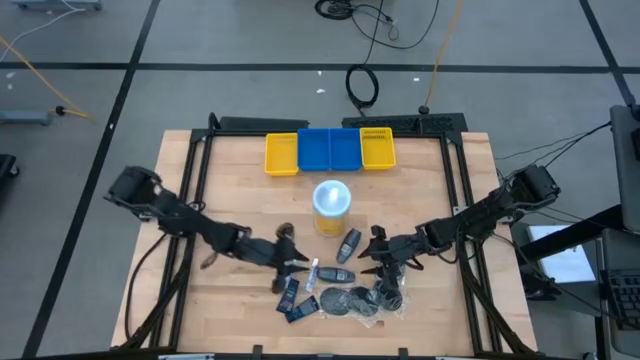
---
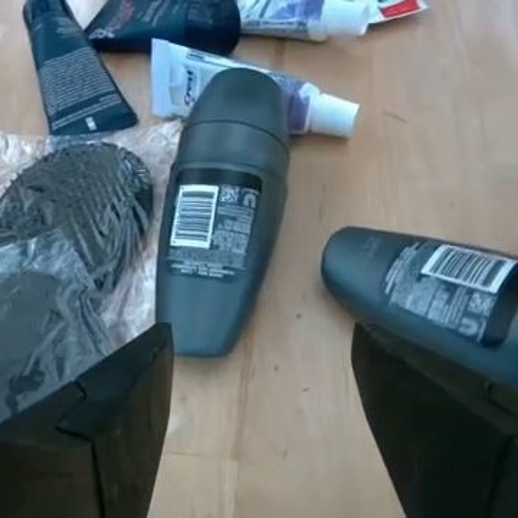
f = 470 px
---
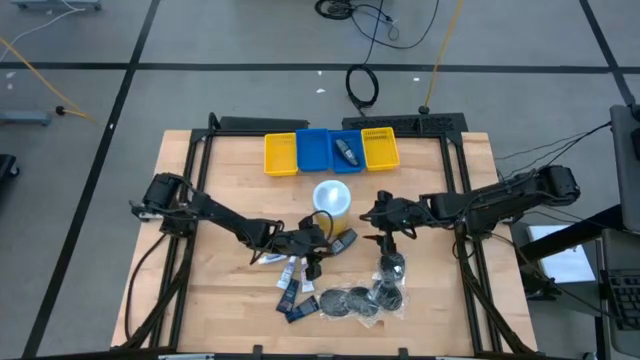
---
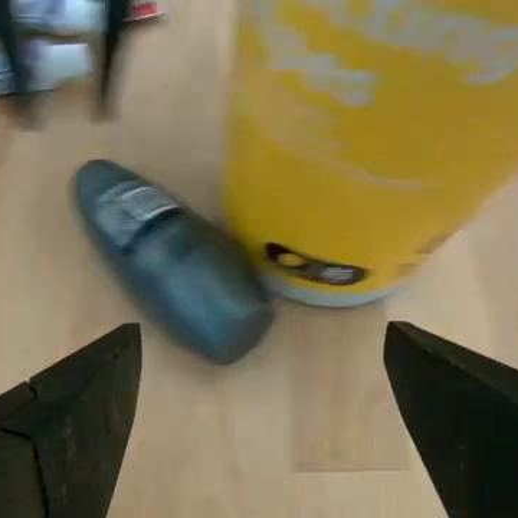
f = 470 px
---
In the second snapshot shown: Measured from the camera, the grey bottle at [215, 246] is one hundred sixty-one millimetres away.
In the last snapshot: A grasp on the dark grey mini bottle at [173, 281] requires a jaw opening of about forty-three millimetres.
